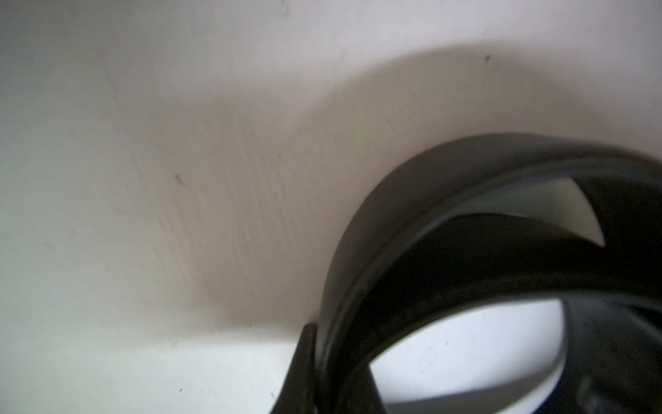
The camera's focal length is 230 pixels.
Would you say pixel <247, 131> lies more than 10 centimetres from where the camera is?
No.

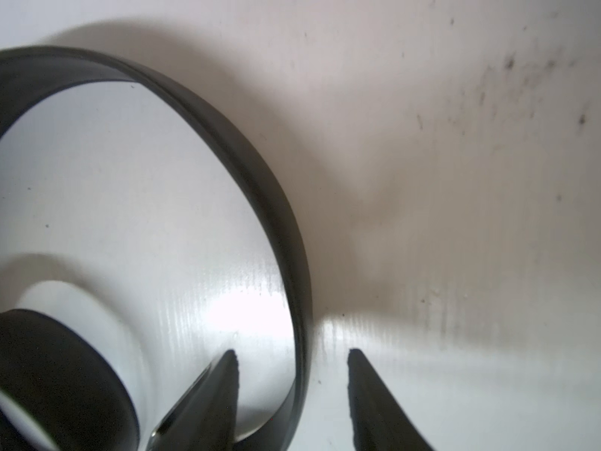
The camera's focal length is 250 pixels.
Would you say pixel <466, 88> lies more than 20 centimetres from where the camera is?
No.

